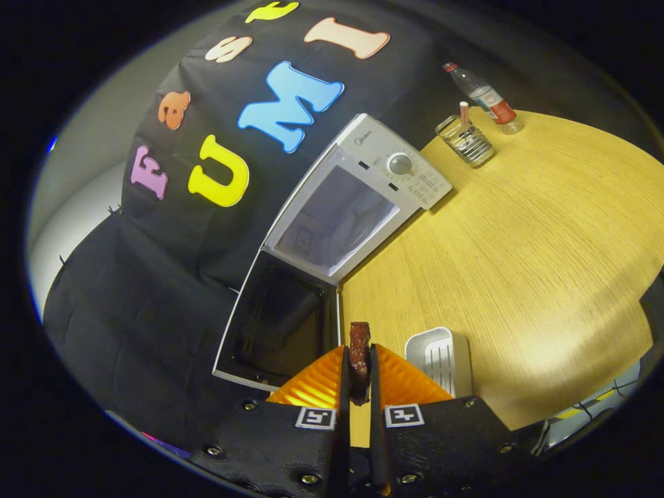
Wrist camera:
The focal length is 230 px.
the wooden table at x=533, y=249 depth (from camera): 190 millimetres
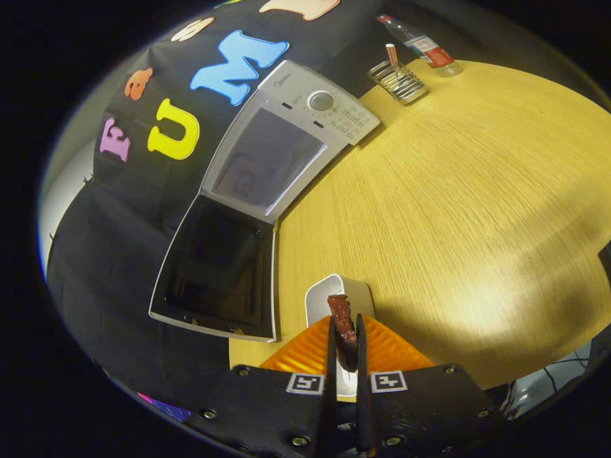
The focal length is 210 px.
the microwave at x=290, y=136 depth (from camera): 389 millimetres
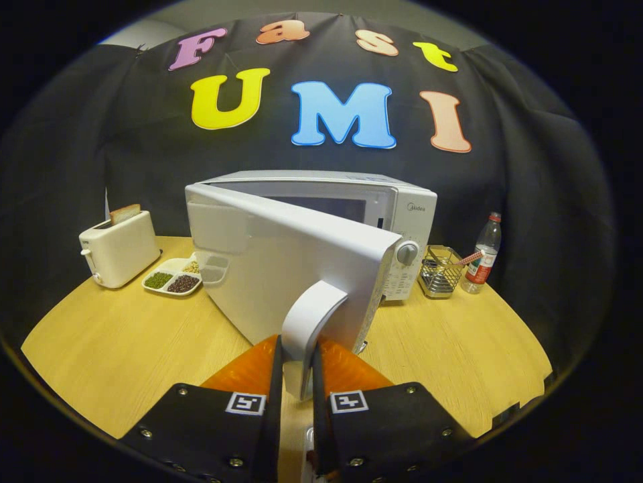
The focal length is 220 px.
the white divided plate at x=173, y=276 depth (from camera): 428 millimetres
